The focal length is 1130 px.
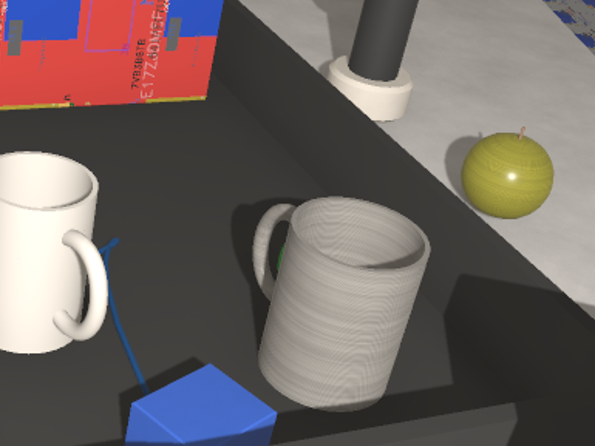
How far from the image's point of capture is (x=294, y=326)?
64.4 centimetres

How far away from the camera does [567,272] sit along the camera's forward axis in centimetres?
87.1

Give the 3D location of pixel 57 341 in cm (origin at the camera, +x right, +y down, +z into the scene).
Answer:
(-13.9, 6.9, 64.6)

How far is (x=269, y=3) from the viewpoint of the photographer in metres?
1.26

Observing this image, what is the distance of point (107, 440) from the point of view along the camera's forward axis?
0.60 m

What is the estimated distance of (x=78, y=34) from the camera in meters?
0.90

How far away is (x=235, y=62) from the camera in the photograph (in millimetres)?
1013

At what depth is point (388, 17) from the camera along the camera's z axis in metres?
1.00

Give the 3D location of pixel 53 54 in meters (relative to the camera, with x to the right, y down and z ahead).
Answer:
(-0.197, -0.136, 0.900)

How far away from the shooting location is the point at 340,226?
68.7 centimetres

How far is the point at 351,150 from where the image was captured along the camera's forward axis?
85.9 centimetres

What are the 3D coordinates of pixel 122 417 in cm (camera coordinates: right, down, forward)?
(-9.7, 10.8, 61.6)
